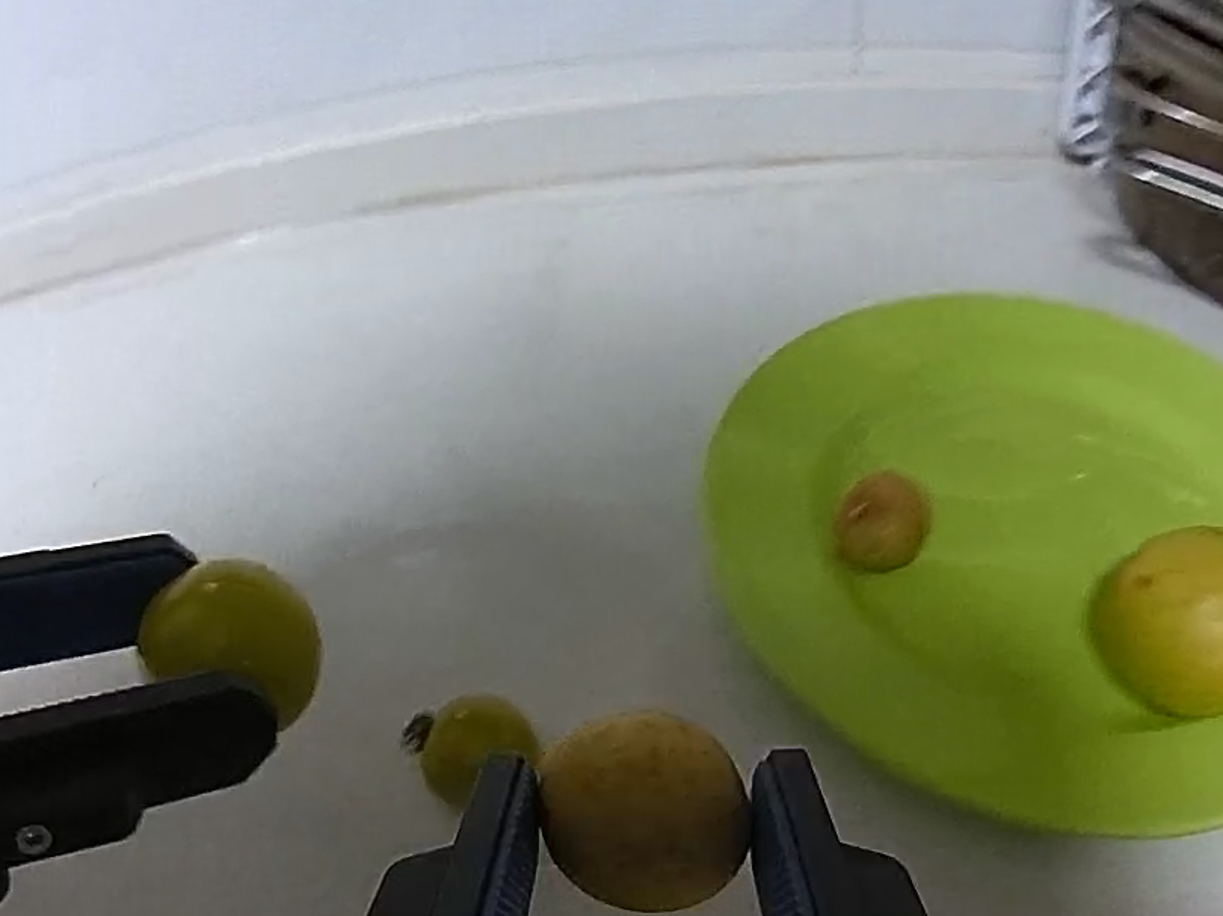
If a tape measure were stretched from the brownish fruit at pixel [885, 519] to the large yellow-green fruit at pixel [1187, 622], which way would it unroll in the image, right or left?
right
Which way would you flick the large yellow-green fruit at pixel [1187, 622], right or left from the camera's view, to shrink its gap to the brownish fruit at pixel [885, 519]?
left
